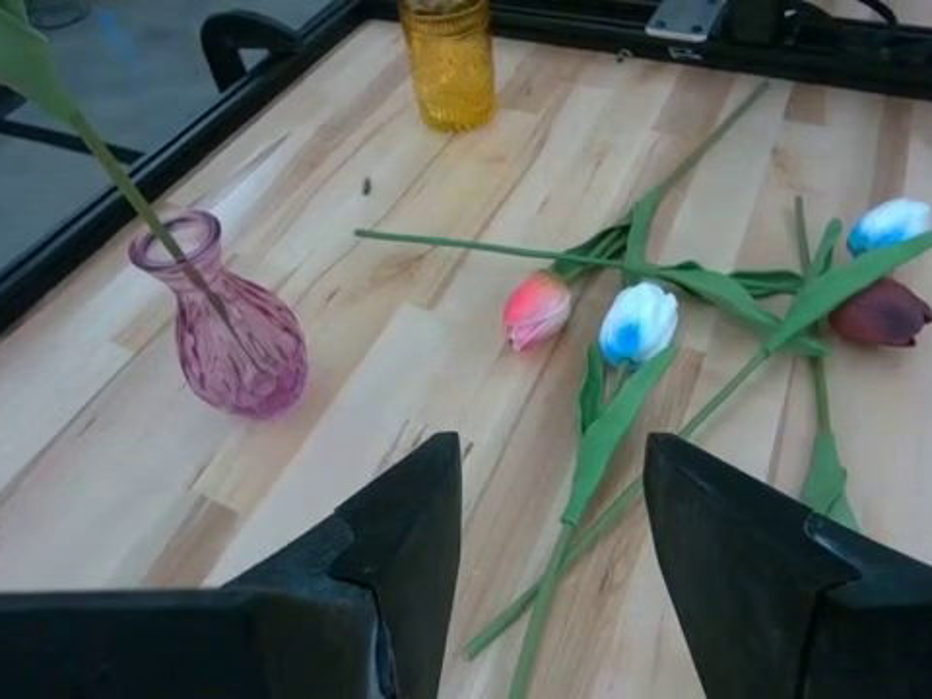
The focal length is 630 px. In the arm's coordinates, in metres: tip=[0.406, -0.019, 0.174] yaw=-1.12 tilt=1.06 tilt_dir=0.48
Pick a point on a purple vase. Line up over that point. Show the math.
Purple vase: pixel (226, 325)
Where the gripper would land: below the image
Error right in the image: about -0.140 m
Error up in the image: about 0.141 m
Image right, in the arm's axes = (cos(yaw), sin(yaw)) = (cos(-1.12), sin(-1.12)) = (0.436, -0.900)
Image up, in the arm's axes = (-sin(yaw), cos(yaw)) = (0.900, 0.436)
Move = error right * image right + error up * image up = -0.140 * (0.436, -0.900) + 0.141 * (0.900, 0.436) = (0.066, 0.187) m
Target = tip + move = (0.406, -0.019) + (0.066, 0.187) = (0.472, 0.168) m
Length of the move = sqrt(0.066^2 + 0.187^2) = 0.198 m
Already lined up (within 0.02 m)? 0.198 >= 0.02, so no
